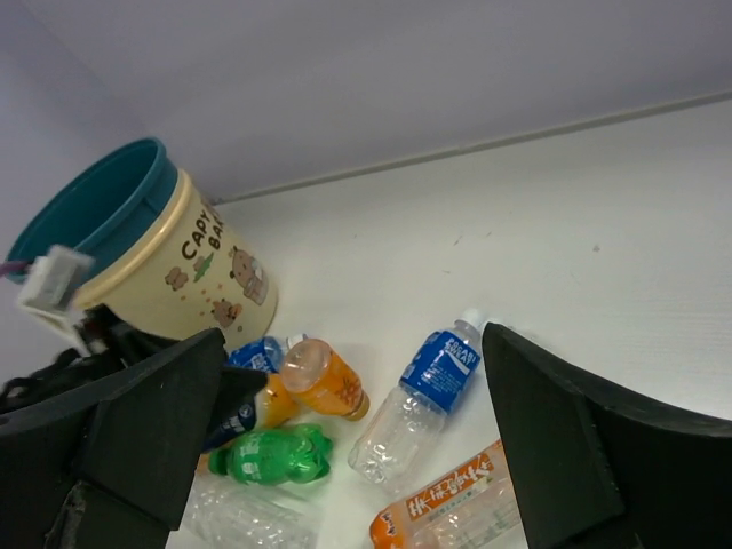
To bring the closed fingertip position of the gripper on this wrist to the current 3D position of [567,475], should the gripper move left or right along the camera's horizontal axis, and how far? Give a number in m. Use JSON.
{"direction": "right", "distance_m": 0.044}

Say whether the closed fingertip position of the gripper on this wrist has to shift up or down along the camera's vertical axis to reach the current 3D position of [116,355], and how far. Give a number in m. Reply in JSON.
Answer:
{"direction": "down", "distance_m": 0.033}

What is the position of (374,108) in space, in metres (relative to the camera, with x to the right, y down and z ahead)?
(0.011, -0.286, 0.759)

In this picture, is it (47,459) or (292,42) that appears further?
(292,42)

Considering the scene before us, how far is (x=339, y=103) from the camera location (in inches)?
30.40

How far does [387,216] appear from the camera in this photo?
728mm

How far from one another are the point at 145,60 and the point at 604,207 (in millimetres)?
802

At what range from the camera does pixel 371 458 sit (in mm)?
432

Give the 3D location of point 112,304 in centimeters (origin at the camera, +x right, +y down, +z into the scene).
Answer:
(-30.2, 3.2, 53.1)

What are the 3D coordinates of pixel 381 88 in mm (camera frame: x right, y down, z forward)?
(21, -305, 727)

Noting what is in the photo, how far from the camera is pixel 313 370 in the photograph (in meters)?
0.447

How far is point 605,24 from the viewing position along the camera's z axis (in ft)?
1.849

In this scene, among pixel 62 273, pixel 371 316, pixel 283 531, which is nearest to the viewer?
pixel 62 273

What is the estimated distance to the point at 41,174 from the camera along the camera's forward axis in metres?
0.781

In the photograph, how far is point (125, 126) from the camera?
0.918 meters

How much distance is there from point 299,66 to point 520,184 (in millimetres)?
405

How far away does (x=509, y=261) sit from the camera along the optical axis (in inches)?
22.27

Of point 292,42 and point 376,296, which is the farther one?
point 292,42

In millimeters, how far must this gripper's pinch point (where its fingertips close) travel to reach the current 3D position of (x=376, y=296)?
482

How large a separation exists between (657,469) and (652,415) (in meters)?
0.017

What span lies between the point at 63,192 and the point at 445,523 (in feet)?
2.140

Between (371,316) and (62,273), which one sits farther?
(371,316)

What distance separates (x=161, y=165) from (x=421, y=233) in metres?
0.358

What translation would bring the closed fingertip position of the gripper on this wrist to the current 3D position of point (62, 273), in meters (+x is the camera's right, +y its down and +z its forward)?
(-0.192, -0.022, 0.140)

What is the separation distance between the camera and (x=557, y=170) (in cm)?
62.2

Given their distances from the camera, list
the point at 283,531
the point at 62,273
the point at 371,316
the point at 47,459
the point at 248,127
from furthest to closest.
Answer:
the point at 248,127
the point at 371,316
the point at 283,531
the point at 62,273
the point at 47,459

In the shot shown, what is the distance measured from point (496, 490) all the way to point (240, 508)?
0.317 meters
